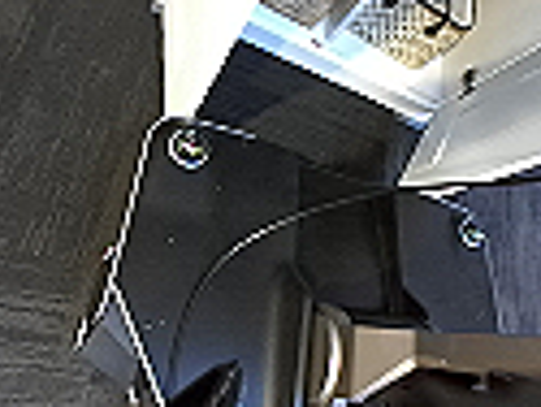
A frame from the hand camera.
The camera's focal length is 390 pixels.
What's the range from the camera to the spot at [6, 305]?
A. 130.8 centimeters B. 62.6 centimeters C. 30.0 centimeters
B
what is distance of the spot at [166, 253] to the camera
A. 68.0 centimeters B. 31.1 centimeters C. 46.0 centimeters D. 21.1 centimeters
C
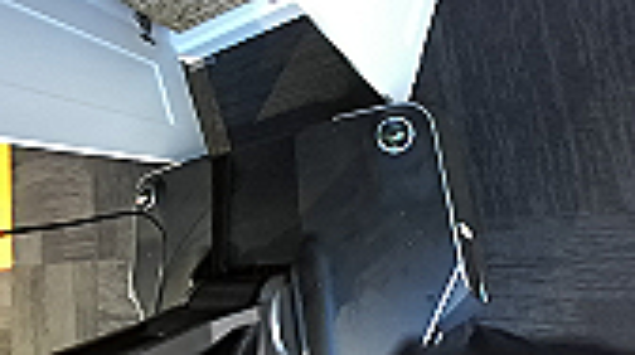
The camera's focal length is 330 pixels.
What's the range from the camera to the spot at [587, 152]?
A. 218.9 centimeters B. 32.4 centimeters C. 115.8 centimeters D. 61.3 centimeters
D
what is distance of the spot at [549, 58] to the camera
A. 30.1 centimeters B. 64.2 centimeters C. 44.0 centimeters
B
